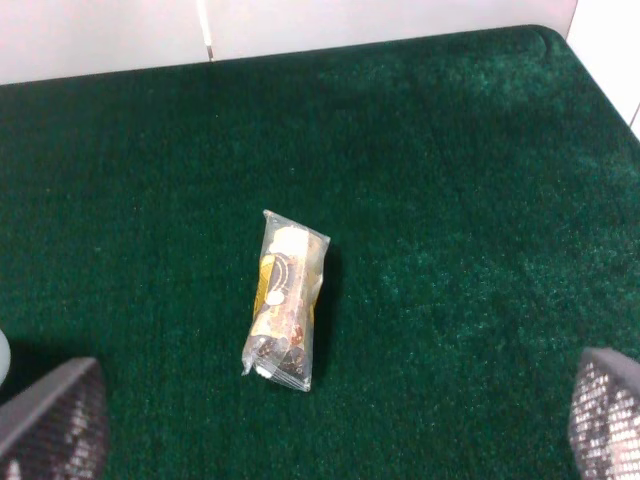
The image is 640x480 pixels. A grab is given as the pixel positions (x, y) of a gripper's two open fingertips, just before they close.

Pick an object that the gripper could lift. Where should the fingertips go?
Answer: [[244, 297], [335, 300]]

